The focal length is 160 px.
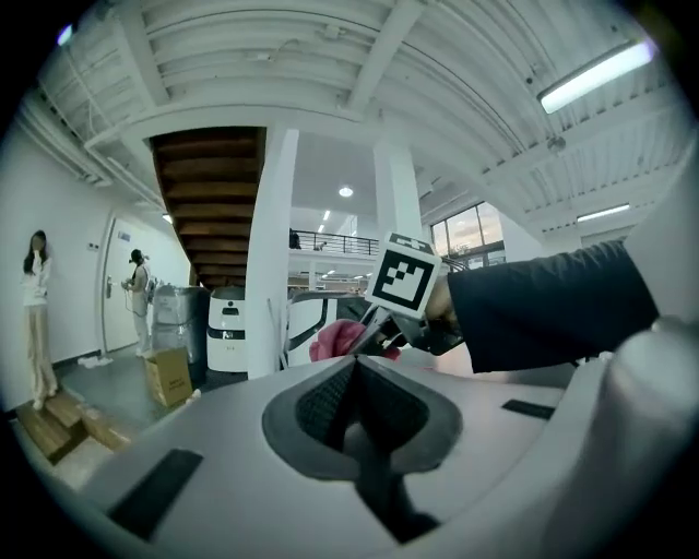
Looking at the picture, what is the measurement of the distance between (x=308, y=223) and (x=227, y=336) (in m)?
5.971

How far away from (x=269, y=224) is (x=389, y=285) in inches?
44.17

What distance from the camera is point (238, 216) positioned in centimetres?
168.3

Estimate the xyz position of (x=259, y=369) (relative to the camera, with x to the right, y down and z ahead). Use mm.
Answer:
(-573, 579, 857)

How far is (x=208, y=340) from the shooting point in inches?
49.89

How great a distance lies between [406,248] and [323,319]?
1.205 m

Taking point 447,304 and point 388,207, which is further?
point 388,207

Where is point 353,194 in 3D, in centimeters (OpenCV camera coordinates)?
(2.2, -297.3, 572.0)

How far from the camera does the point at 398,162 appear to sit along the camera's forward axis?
3.573 feet

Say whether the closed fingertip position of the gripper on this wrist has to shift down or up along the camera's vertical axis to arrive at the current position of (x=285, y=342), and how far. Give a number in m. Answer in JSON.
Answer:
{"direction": "down", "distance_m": 0.526}

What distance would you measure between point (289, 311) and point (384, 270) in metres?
1.337

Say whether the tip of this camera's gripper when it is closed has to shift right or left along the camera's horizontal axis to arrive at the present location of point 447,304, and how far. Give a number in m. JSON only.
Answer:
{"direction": "right", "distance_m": 0.105}

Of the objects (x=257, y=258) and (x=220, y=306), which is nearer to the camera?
(x=257, y=258)

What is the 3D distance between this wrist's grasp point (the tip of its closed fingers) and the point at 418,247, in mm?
121

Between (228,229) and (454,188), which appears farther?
(454,188)

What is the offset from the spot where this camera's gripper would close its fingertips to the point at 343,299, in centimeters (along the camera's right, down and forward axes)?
(-8.2, 14.2, 121.3)

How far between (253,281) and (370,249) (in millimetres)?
6775

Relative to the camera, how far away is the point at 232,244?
2002 millimetres

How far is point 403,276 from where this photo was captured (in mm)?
163

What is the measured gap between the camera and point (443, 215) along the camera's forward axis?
6272mm

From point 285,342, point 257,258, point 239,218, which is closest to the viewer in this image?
point 257,258

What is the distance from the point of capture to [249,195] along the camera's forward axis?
156.2 centimetres

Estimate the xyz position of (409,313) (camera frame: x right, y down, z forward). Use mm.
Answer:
(59, 40, 166)

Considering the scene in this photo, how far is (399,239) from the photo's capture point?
180mm

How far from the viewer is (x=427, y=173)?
483.8cm

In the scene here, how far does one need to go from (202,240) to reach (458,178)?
3.472 meters

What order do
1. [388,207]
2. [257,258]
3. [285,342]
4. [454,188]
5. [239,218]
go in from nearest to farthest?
[257,258] → [388,207] → [285,342] → [239,218] → [454,188]
